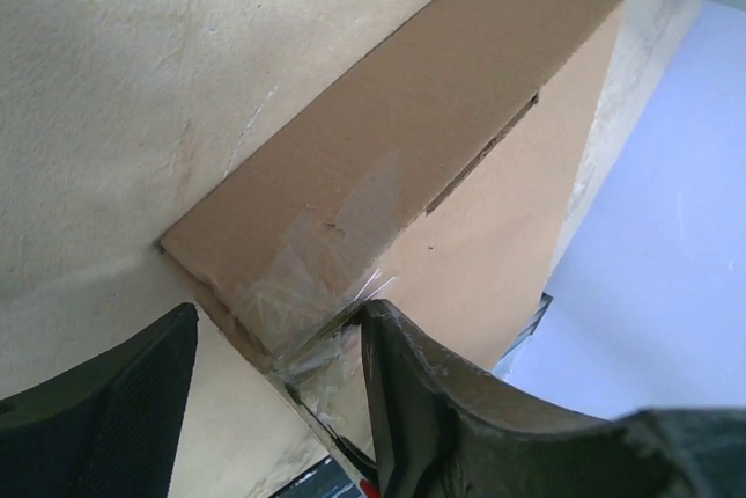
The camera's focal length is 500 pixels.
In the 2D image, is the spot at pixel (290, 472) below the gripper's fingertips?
yes

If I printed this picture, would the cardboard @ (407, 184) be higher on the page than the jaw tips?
yes

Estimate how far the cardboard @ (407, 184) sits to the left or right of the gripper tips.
0.037 m to the right

